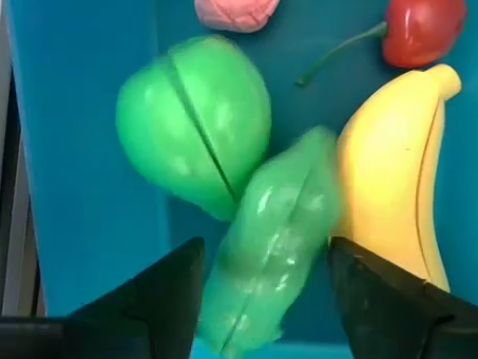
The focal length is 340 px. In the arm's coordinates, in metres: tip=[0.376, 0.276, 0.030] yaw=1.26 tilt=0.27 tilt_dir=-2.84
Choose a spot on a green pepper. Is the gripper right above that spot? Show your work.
Green pepper: pixel (193, 120)
Where the gripper would land: (270, 252)
Offset right in the image ≈ -0.019 m
Offset up in the image ≈ 0.040 m
Image right, in the arm's axes = (cos(yaw), sin(yaw)) = (cos(1.26), sin(1.26)) = (0.306, 0.952)
Image up, in the arm's axes = (-sin(yaw), cos(yaw)) = (-0.952, 0.306)
Move = offset right × image right + offset up × image up = -0.019 × (0.306, 0.952) + 0.040 × (-0.952, 0.306) = (-0.044, -0.006) m
Goal = tip + move = (0.376, 0.276) + (-0.044, -0.006) = (0.332, 0.270) m
Length of the move = √((-0.044)² + (-0.006)²) = 0.044 m
Lined up (within 0.02 m)? 0.044 ≥ 0.02, so no
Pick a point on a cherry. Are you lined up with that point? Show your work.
Cherry: pixel (421, 25)
Where the gripper would land: (270, 252)
Offset right in the image ≈ 0.046 m
Offset up in the image ≈ 0.070 m
Image right, in the arm's axes = (cos(yaw), sin(yaw)) = (cos(1.26), sin(1.26)) = (0.306, 0.952)
Image up, in the arm's axes = (-sin(yaw), cos(yaw)) = (-0.952, 0.306)
Move = offset right × image right + offset up × image up = 0.046 × (0.306, 0.952) + 0.070 × (-0.952, 0.306) = (-0.053, 0.065) m
Goal = tip + move = (0.376, 0.276) + (-0.053, 0.065) = (0.323, 0.341) m
Length of the move = √((-0.053)² + 0.065²) = 0.084 m
Lined up (within 0.02 m)? 0.084 ≥ 0.02, so no
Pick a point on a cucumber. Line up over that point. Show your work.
Cucumber: pixel (273, 232)
Where the gripper would land: (270, 252)
Offset right in the image ≈ 0.002 m
Offset up in the image ≈ 0.008 m
Image right, in the arm's axes = (cos(yaw), sin(yaw)) = (cos(1.26), sin(1.26)) = (0.306, 0.952)
Image up, in the arm's axes = (-sin(yaw), cos(yaw)) = (-0.952, 0.306)
Move = offset right × image right + offset up × image up = 0.002 × (0.306, 0.952) + 0.008 × (-0.952, 0.306) = (-0.007, 0.004) m
Goal = tip + move = (0.376, 0.276) + (-0.007, 0.004) = (0.369, 0.280) m
Length of the move = √((-0.007)² + 0.004²) = 0.008 m
Lined up already (within 0.02 m)? 0.008 < 0.02, so yes
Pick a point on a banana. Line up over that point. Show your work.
Banana: pixel (394, 190)
Where the gripper would land: (270, 252)
Offset right in the image ≈ 0.036 m
Offset up in the image ≈ 0.021 m
Image right, in the arm's axes = (cos(yaw), sin(yaw)) = (cos(1.26), sin(1.26)) = (0.306, 0.952)
Image up, in the arm's axes = (-sin(yaw), cos(yaw)) = (-0.952, 0.306)
Move = offset right × image right + offset up × image up = 0.036 × (0.306, 0.952) + 0.021 × (-0.952, 0.306) = (-0.009, 0.041) m
Goal = tip + move = (0.376, 0.276) + (-0.009, 0.041) = (0.367, 0.317) m
Length of the move = √((-0.009)² + 0.041²) = 0.042 m
Lined up already (within 0.02 m)? 0.042 ≥ 0.02, so no
